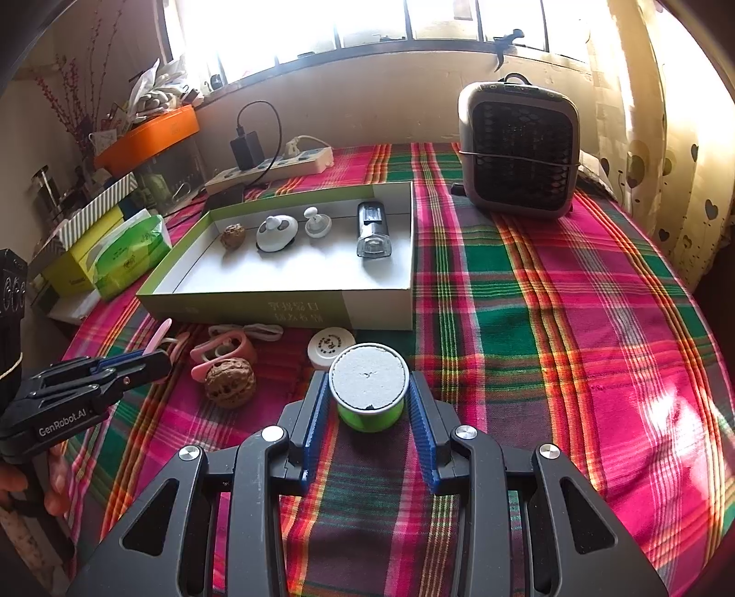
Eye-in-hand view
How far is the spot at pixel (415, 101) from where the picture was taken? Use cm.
43.4
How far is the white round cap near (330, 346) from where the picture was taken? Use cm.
15.1
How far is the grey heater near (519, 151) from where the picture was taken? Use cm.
19.5
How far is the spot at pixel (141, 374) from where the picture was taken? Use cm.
13.3
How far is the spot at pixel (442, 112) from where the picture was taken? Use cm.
44.0
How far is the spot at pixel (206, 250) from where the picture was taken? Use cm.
29.1
